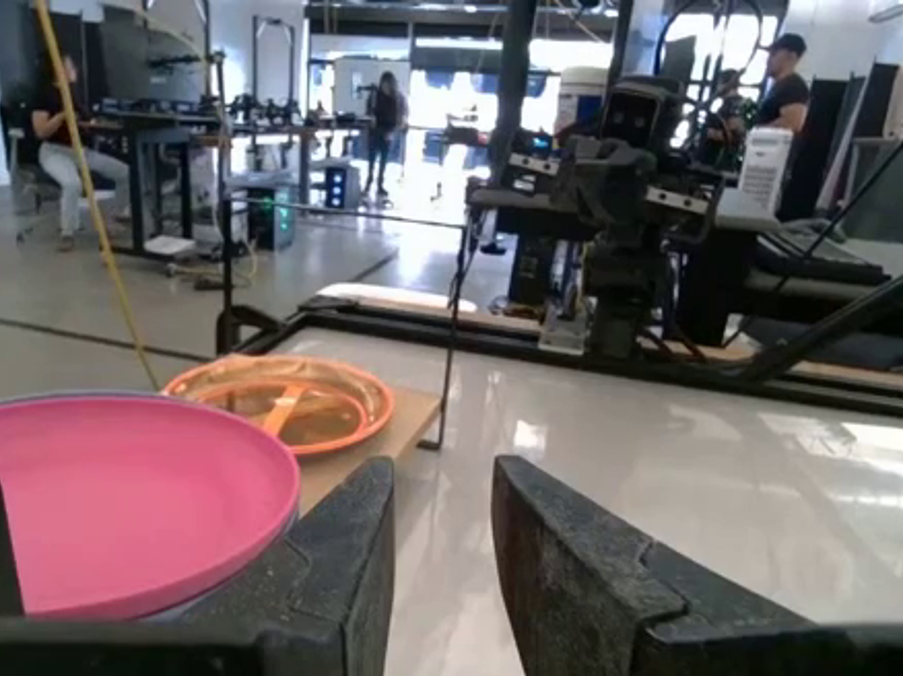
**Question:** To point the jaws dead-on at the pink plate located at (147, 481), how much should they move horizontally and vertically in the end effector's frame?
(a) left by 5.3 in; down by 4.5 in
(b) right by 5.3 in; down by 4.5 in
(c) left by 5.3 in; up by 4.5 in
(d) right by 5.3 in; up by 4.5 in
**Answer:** a

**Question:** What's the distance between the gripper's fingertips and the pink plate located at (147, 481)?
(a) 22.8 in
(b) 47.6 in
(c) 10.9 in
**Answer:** c

